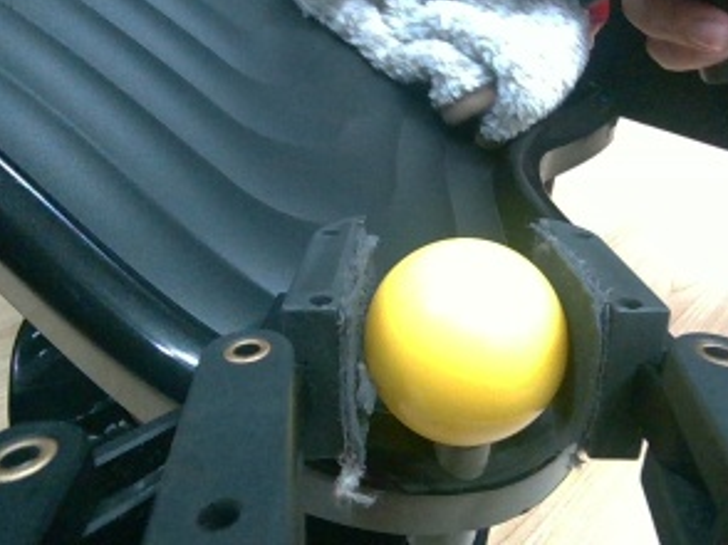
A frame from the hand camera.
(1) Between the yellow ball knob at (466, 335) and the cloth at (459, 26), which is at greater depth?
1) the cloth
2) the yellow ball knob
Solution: 1
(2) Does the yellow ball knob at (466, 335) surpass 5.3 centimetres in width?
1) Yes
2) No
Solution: 2
